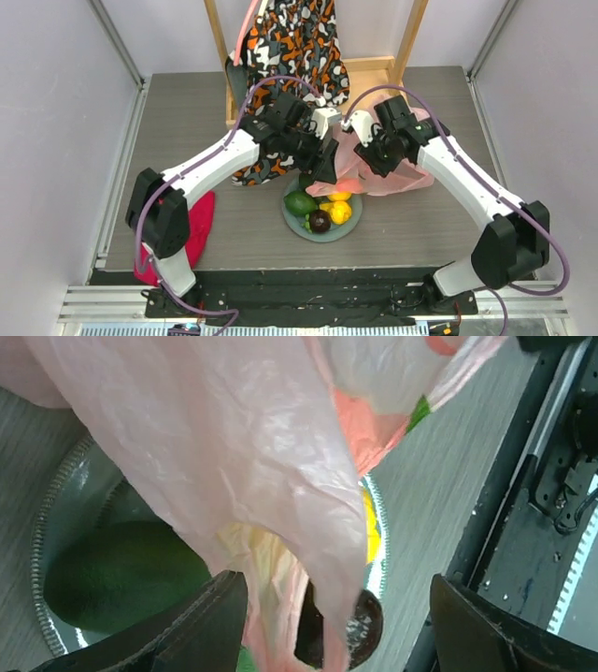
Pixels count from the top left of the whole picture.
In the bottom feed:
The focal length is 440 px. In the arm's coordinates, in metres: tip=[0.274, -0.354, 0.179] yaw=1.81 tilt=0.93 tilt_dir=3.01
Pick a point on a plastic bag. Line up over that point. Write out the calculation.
Plastic bag: at (246, 446)
Where the gripper would land: (336, 581)
Offset right in the picture: about -0.035 m
Offset up in the picture: about 0.042 m
Picture right, in the arm's axes = (cos(yaw), sin(yaw)) = (cos(1.81), sin(1.81)) = (-0.237, 0.972)
Picture up, in the arm's axes = (-sin(yaw), cos(yaw)) = (-0.972, -0.237)
Move = offset right * picture right + offset up * picture up = -0.035 * (-0.237, 0.972) + 0.042 * (-0.972, -0.237) = (-0.033, -0.044) m
New position = tip + move = (0.274, -0.354) + (-0.033, -0.044) = (0.241, -0.398) m
Distance to move = sqrt((-0.033)^2 + (-0.044)^2) = 0.055 m
Lined up already (within 0.02 m)? 0.055 >= 0.02, so no
